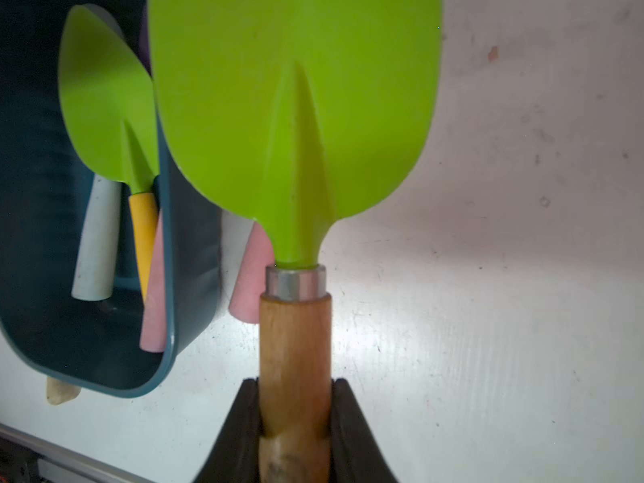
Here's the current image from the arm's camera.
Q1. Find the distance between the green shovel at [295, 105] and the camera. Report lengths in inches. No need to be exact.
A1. Close to 3 in.

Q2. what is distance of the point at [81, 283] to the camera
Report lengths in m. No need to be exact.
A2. Roughly 0.19 m.

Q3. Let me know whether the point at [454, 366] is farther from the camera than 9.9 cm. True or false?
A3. True.

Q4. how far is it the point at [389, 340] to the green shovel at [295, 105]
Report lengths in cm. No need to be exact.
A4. Roughly 15 cm in a straight line.

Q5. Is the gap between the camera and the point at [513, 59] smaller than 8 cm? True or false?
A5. False.

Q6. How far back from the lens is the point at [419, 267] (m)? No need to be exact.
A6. Close to 0.17 m.

